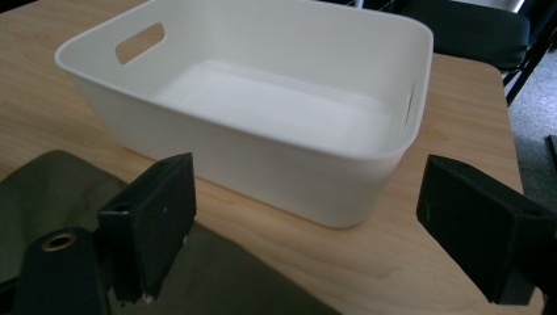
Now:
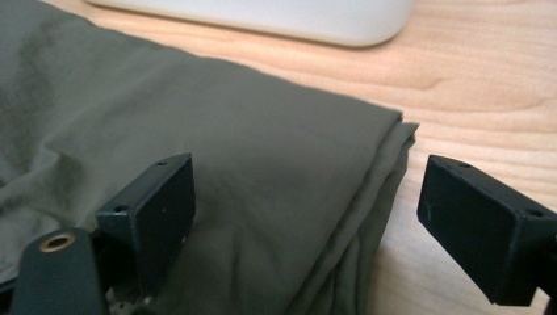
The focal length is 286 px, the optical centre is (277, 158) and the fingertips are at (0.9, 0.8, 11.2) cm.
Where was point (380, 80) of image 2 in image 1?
[345, 264]
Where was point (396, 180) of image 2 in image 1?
out of view
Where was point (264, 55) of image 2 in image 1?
[255, 224]
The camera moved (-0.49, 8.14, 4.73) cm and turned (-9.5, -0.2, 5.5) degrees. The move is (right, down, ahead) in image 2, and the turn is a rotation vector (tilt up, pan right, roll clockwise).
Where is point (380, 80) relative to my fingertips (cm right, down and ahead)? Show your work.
In image 1: (345, 264)
Lens distortion: small
Corrected for the turn = (345, 264) rotated by (9.5, 0.2, -5.5) degrees = (350, 206)
Parallax in y = 206 - 80 = 126 px
Pixels from centre = 206 - 158 = 48 px
Depth = (focal length · move down - pixels from centre · move ahead) / parallax = (286 · 8.14 - 48 · 4.73) / 126 = (2328.04 - 227.04) / 126 = 2101 / 126 = 16.7 cm
Right of the camera = (x - centre x) · depth / focal length = (380 - 277) · 16.7 / 286 = 6.0 cm
Down from the camera = (y - centre y) · depth / focal length = (80 - 158) · 16.7 / 286 = -4.6 cm
Offset = (right, down, depth) - fingertips = (6.0, -4.6, 16.7) - (0.9, 0.8, 11.2) = (5.1, -5.4, 5.5) cm
Would the fingertips close on that exact spot? no
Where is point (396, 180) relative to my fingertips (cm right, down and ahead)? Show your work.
In image 1: out of view, so can't triangulate
Estimated depth ≈ 11.4 cm
Right of the camera = (x - centre x) · depth / focal length = (396 - 277) · 11.4 / 286 = 4.7 cm
Down from the camera = (y - centre y) · depth / focal length = (180 - 158) · 11.4 / 286 = 0.9 cm
Offset = (right, down, depth) - fingertips = (4.7, 0.9, 11.4) - (0.9, 0.8, 11.2) = (3.8, 0.1, 0.2) cm
Would the fingertips close on that exact spot? maybe
